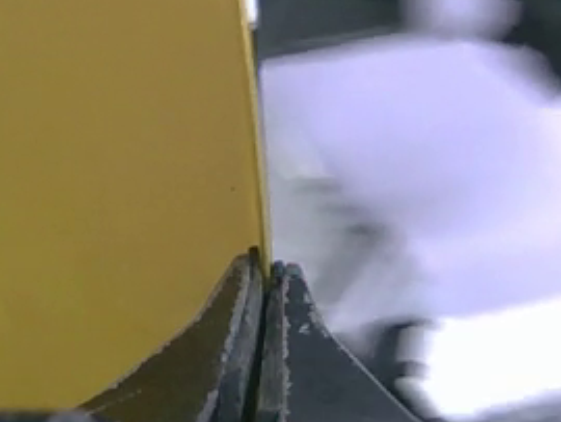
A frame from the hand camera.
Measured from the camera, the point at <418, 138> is 85.9 cm away.
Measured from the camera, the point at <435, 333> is 61.9 cm away.
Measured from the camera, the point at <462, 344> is 59.8 cm away.
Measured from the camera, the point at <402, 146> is 87.2 cm away.
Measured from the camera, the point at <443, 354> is 60.1 cm away.
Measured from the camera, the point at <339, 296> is 87.0 cm away.
